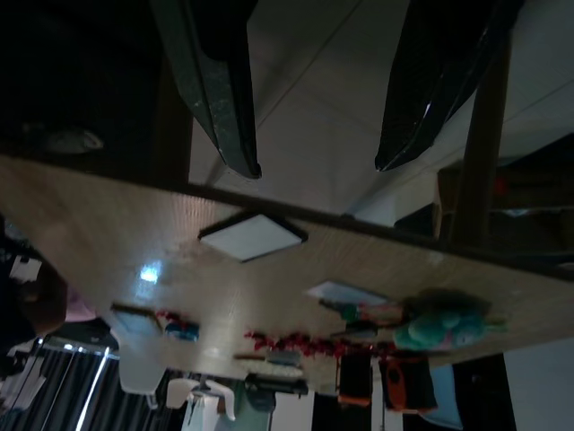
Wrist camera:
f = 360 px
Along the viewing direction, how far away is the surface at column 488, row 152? ~55.4 cm
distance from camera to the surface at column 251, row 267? ~39.4 cm
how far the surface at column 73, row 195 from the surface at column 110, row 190 ~4.3 cm
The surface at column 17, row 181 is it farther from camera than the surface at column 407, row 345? No
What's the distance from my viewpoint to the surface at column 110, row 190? ~29.4 cm
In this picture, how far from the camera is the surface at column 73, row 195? ~30.8 cm
